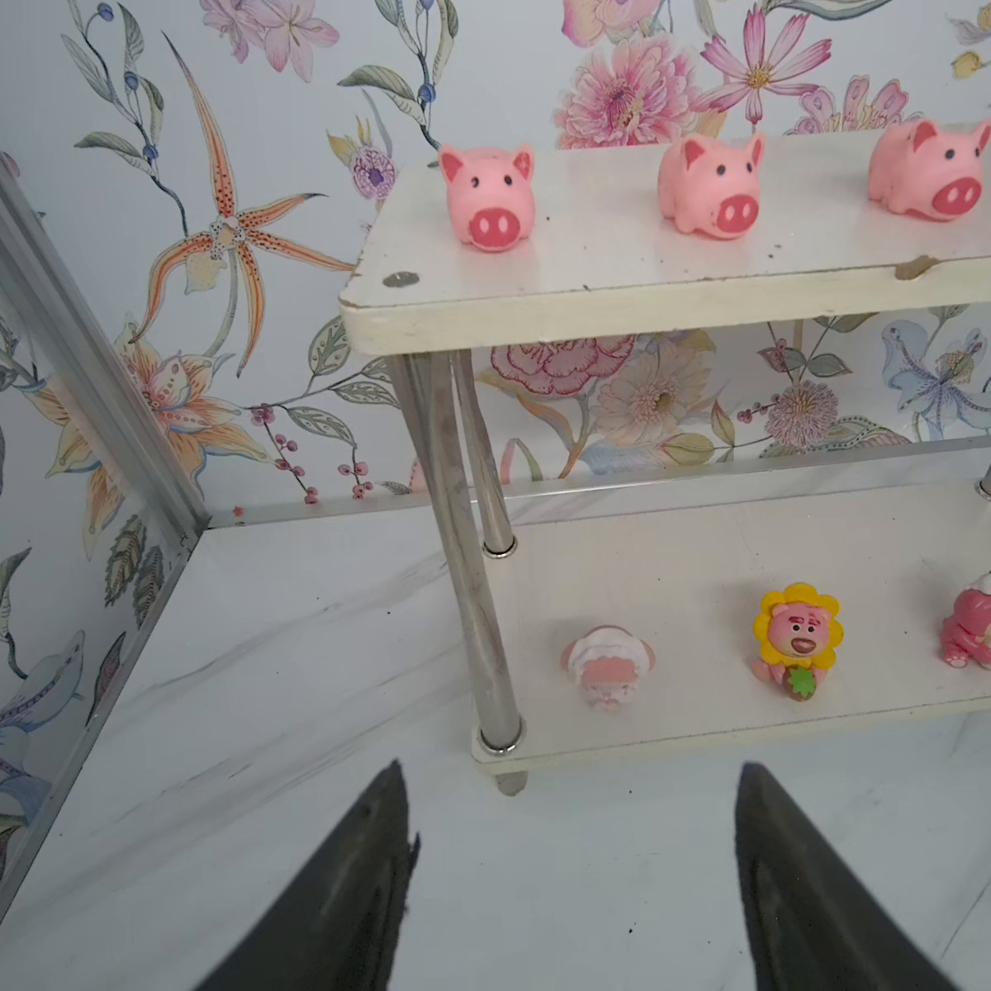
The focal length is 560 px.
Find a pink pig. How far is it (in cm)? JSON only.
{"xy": [485, 173], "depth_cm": 18.9}
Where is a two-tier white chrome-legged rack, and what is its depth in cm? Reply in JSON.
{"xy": [672, 572], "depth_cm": 45.9}
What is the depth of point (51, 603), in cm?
47.6
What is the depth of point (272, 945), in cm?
6.1
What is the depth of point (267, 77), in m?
0.423
